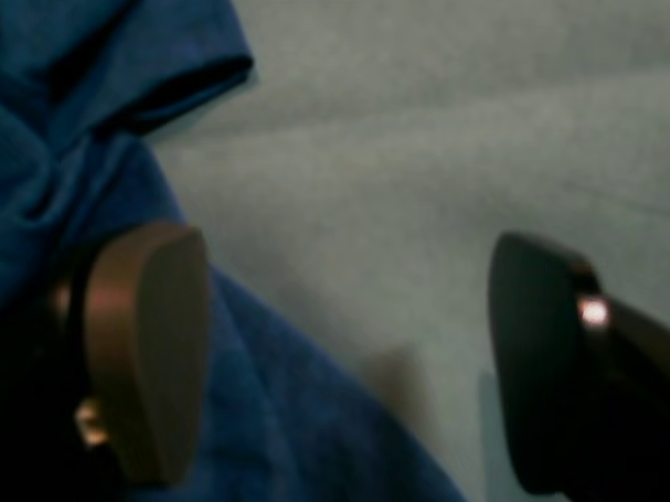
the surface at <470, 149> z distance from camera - 16.0cm
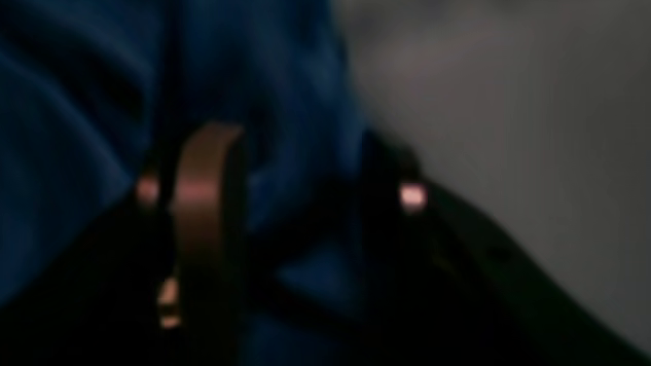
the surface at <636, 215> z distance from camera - 11.7cm
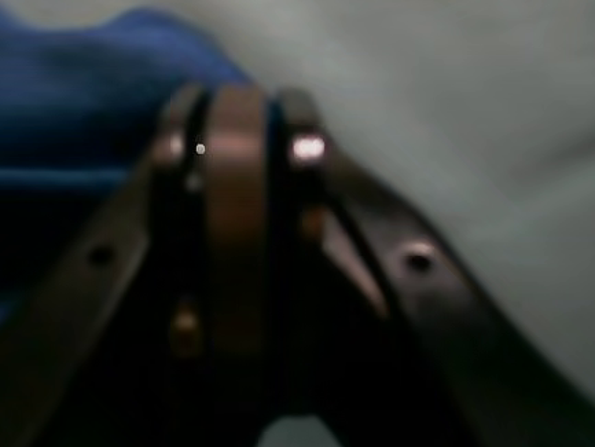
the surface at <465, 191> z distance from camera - 23.9cm
